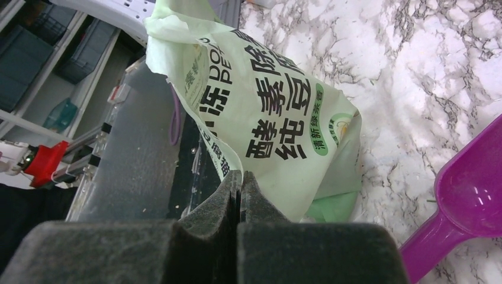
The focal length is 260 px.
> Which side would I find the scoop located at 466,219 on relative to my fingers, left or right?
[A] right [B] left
A
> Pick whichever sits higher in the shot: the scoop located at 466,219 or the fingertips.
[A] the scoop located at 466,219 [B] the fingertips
B
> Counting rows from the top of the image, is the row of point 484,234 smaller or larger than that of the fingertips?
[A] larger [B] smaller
A
